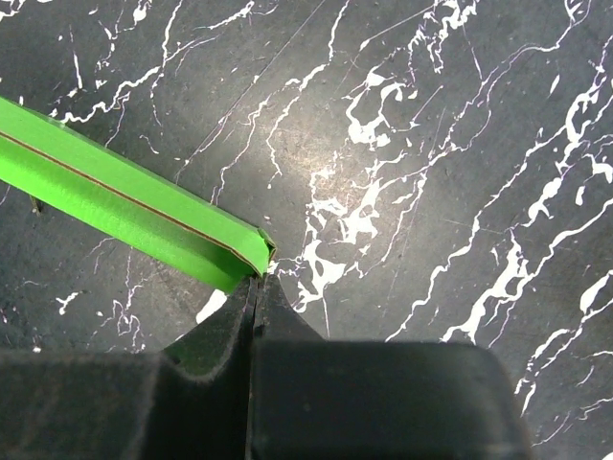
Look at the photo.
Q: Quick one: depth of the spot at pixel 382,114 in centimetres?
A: 23.9
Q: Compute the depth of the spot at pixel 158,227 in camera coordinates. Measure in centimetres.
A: 14.8
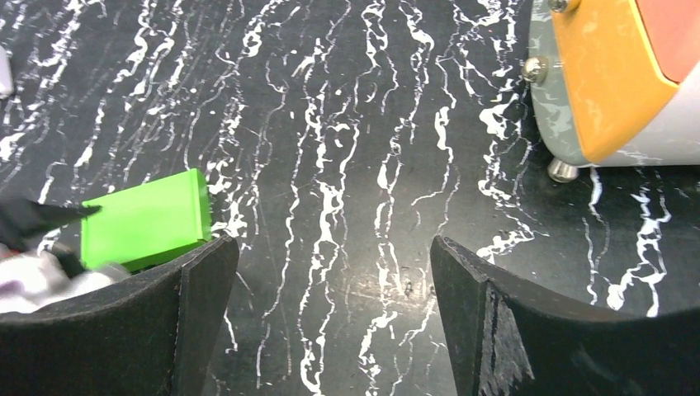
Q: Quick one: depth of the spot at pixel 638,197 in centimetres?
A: 32.0
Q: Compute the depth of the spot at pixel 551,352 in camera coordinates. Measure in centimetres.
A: 6.2
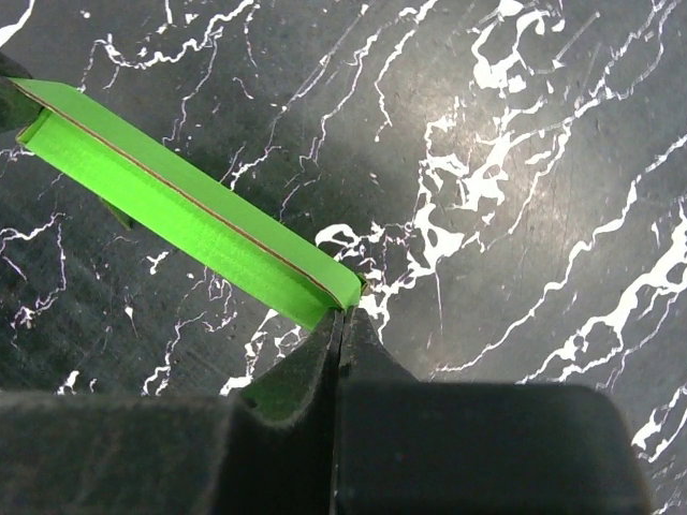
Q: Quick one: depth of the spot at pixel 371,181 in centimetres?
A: 23.2
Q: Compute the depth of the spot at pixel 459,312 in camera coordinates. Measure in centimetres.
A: 24.0
